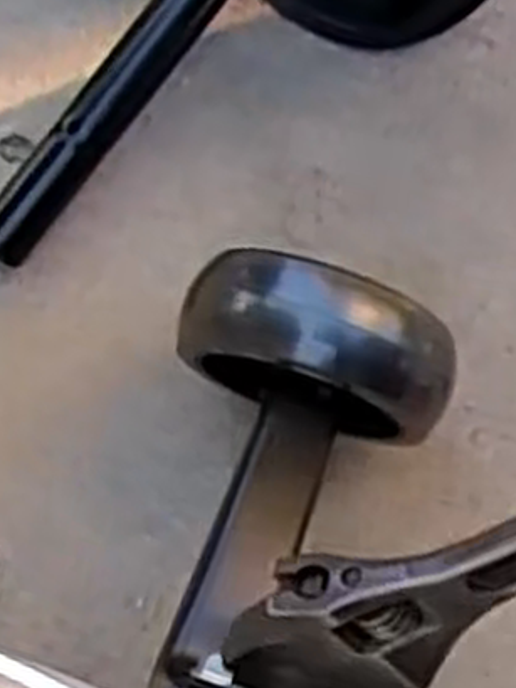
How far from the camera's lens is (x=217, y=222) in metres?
0.56

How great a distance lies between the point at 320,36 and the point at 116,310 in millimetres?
150

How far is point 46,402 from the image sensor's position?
548 mm

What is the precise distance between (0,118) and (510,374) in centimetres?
24.1

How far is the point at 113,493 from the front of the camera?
53.8 centimetres

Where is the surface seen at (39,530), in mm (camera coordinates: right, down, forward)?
(-87, 74, 536)

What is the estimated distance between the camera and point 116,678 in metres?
0.52

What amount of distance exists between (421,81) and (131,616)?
0.26 m

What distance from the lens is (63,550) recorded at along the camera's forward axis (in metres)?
0.53

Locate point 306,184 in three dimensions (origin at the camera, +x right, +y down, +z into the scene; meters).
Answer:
(0.021, -0.068, 0.566)

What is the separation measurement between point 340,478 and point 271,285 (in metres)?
0.11

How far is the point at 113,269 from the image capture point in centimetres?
55.8

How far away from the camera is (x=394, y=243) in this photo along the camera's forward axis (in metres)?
0.56

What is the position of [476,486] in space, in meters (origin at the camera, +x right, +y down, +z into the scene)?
(0.087, 0.057, 0.533)

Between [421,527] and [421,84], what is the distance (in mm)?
191

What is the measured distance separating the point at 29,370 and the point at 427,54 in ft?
0.72

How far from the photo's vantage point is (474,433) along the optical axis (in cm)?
54.2

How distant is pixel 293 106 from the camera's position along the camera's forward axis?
0.57m
